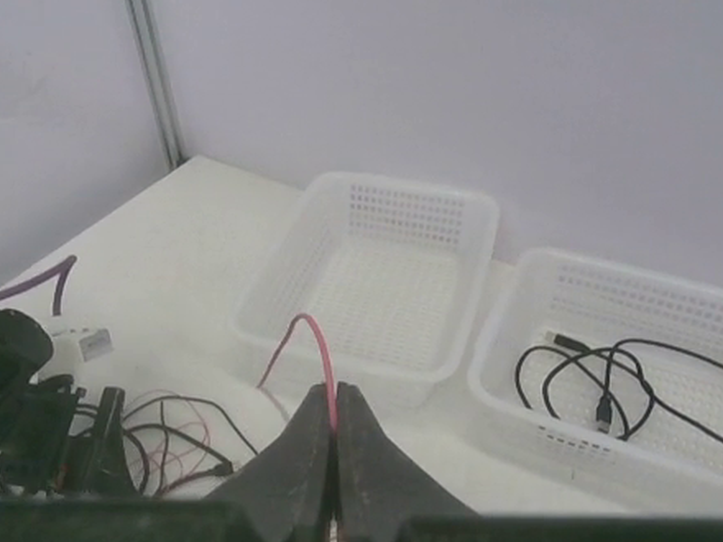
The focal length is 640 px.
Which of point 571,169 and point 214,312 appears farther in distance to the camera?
point 214,312

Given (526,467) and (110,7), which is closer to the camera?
(526,467)

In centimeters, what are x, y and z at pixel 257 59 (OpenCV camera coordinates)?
(-15.7, -31.4, 97.9)

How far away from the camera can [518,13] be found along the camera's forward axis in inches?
29.01

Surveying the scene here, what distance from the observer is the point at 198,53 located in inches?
40.82

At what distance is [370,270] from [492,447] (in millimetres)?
324

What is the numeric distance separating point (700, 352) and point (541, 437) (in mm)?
261

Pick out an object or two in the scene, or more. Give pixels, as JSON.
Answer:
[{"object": "thin red wire", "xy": [327, 372]}]

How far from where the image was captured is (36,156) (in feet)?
3.20

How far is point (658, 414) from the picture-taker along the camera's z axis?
0.72m

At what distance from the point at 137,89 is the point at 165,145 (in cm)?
11.8

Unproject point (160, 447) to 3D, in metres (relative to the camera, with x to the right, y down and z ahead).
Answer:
(-0.228, 0.200, 0.703)

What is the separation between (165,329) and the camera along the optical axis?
2.787 ft

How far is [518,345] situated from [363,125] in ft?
1.27

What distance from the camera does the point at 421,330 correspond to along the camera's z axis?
0.83m

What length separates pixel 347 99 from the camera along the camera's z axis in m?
0.93

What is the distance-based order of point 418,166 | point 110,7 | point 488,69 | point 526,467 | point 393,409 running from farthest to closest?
point 110,7
point 418,166
point 488,69
point 393,409
point 526,467

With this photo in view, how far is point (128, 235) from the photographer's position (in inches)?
39.76
